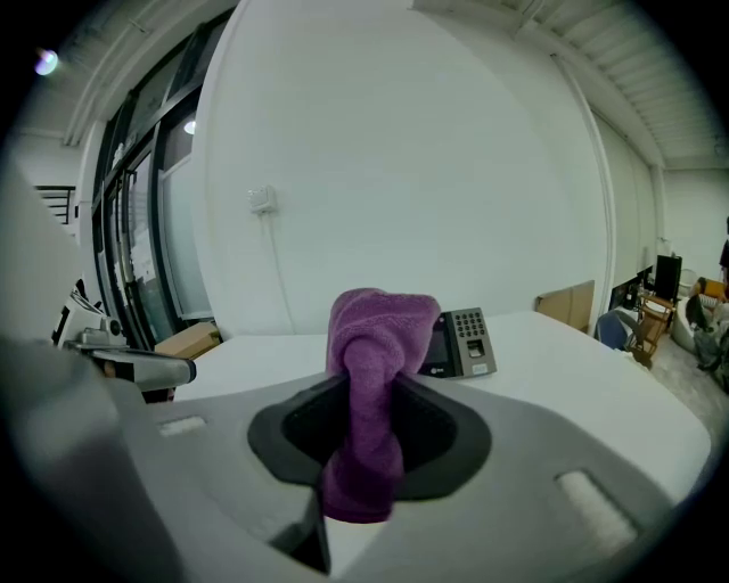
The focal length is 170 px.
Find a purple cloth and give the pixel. (x=369, y=387)
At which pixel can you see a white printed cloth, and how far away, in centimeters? I can't answer that: there isn't a white printed cloth in the photo.
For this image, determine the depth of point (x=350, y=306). 9.9 cm
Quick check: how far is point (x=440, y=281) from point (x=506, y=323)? 26.4 cm
